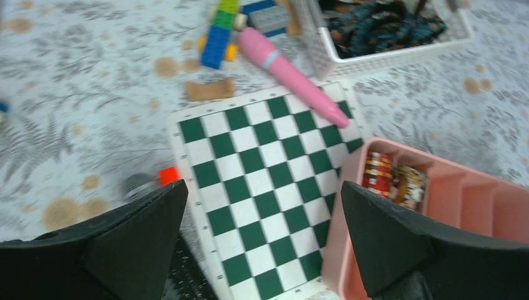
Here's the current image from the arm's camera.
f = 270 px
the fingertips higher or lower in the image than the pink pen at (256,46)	lower
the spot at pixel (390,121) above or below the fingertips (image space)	above
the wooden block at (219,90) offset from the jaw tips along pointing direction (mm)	279
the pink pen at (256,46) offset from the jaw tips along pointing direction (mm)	334
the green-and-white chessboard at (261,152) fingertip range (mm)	290
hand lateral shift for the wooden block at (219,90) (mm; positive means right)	-75
